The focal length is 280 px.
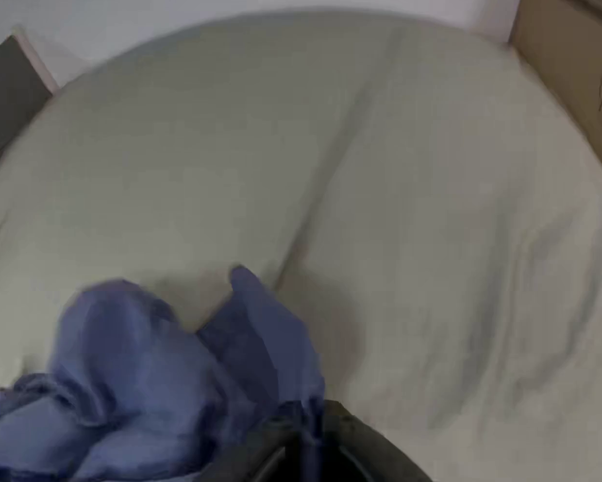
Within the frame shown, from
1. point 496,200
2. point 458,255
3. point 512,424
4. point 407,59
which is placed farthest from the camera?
point 407,59

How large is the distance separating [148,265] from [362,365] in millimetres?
159

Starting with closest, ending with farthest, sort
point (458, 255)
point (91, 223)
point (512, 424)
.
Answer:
point (512, 424)
point (458, 255)
point (91, 223)

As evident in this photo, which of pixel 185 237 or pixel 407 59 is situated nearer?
pixel 185 237

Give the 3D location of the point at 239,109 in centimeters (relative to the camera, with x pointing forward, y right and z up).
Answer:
(26.9, -6.4, 14.0)

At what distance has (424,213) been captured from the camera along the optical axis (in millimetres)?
181

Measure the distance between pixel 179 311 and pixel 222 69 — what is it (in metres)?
0.348

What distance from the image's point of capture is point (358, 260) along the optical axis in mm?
166

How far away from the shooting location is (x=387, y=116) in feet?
0.795

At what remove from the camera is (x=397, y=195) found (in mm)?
191

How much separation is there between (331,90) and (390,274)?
8.55 inches

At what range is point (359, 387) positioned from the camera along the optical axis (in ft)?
0.419

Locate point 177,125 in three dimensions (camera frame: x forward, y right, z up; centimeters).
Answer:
(27.2, -13.3, 13.1)

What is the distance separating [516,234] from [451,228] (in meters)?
0.059

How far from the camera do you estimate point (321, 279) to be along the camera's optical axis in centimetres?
16.2

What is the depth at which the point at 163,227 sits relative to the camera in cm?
19.6

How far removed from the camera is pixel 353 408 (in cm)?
12.2

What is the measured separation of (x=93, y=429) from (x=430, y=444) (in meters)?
0.207

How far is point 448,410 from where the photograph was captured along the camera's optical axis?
0.115 metres

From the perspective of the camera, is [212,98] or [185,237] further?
[212,98]

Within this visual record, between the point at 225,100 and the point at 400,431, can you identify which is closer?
the point at 400,431

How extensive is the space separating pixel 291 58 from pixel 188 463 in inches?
17.41

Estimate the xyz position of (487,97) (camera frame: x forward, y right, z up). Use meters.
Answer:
(0.273, 0.231, 0.195)
